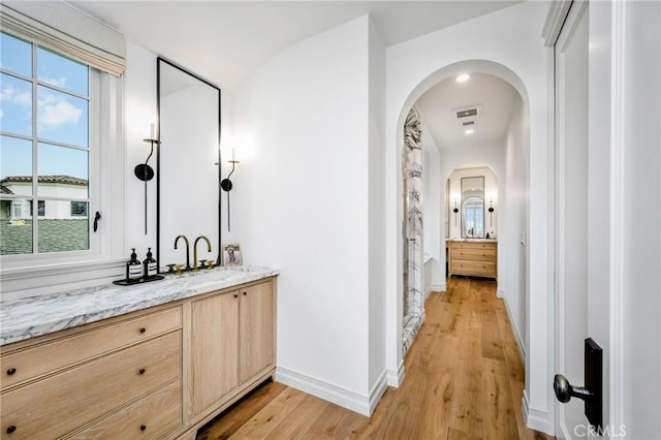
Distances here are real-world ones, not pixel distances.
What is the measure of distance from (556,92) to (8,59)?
3.09 m

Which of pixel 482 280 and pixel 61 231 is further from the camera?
pixel 482 280

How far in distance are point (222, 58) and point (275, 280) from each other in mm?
1888

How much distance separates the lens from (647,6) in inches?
17.2

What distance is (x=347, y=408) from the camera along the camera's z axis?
6.60ft

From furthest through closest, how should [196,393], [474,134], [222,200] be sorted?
[474,134], [222,200], [196,393]

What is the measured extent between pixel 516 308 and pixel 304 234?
2670 mm

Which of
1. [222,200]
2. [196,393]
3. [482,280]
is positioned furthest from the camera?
[482,280]

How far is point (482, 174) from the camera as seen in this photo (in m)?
6.75

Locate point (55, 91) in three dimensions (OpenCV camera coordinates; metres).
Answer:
(-1.67, -0.78, 1.75)

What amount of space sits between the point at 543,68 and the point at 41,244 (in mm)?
3198

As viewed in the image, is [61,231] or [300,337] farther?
[300,337]

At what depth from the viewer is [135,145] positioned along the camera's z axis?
205cm

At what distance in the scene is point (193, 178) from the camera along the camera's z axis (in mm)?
2443

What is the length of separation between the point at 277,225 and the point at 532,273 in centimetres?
185

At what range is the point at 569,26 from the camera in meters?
1.44

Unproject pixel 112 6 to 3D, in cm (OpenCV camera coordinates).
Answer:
(-136, -133, 180)

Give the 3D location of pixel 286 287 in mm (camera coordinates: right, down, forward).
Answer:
(-358, 551, 2350)

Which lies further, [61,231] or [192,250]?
[192,250]

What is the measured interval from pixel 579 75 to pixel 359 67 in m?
1.24

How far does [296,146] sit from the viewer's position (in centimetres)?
230

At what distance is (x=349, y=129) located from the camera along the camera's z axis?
206 centimetres

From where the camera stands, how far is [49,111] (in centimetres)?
173
